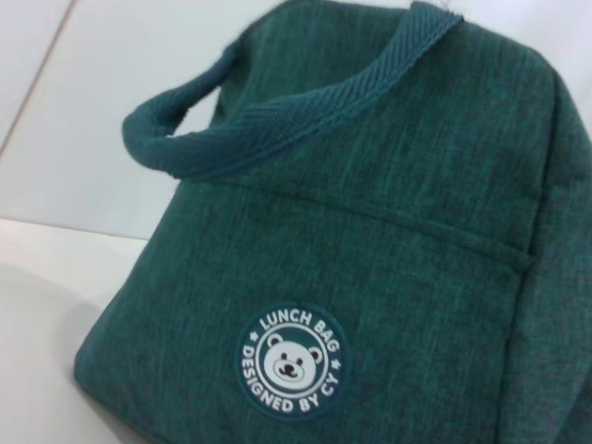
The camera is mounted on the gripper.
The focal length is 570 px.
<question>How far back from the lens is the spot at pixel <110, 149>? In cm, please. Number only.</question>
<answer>41.8</answer>
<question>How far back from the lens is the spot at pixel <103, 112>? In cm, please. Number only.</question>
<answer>39.6</answer>
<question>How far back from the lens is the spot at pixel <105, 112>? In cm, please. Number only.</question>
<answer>39.8</answer>
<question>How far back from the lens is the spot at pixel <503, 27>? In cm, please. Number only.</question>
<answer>72.2</answer>
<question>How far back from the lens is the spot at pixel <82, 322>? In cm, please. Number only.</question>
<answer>33.3</answer>
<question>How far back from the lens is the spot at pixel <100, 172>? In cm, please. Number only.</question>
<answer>42.4</answer>
